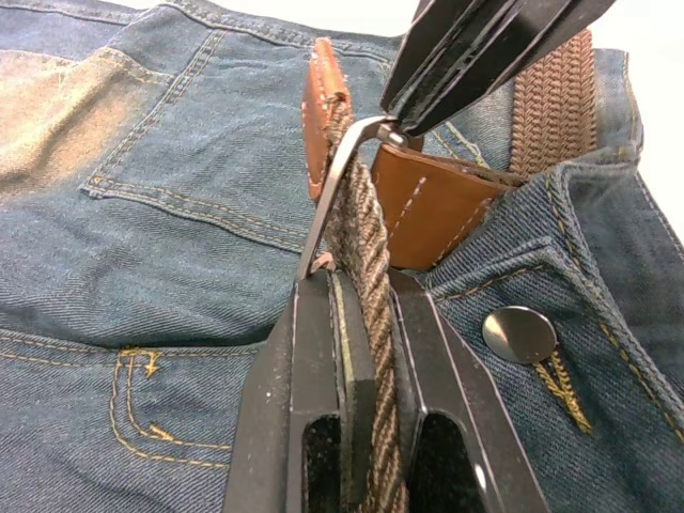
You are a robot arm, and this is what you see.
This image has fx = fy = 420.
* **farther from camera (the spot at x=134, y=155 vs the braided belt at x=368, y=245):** the spot at x=134, y=155
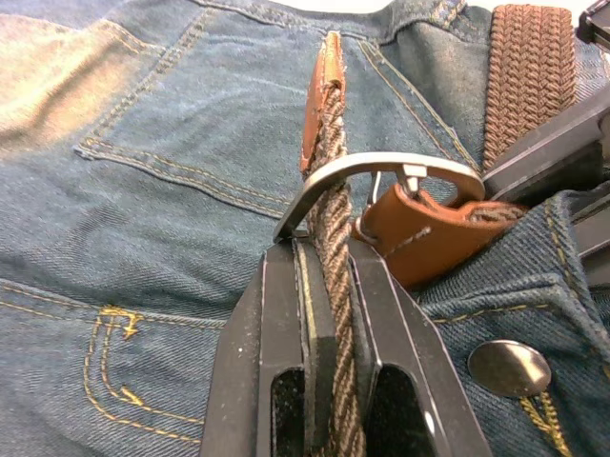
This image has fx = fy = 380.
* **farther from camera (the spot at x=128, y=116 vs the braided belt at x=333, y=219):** the spot at x=128, y=116
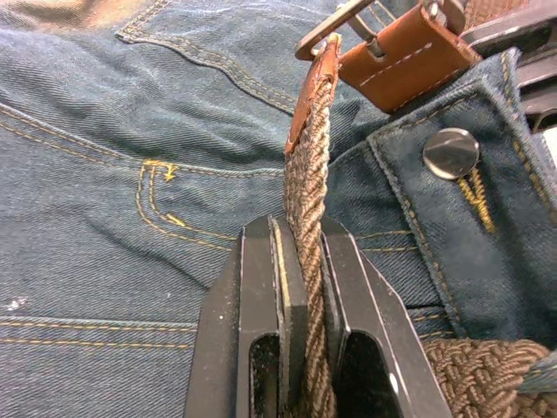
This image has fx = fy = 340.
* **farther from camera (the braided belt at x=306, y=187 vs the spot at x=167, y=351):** the spot at x=167, y=351
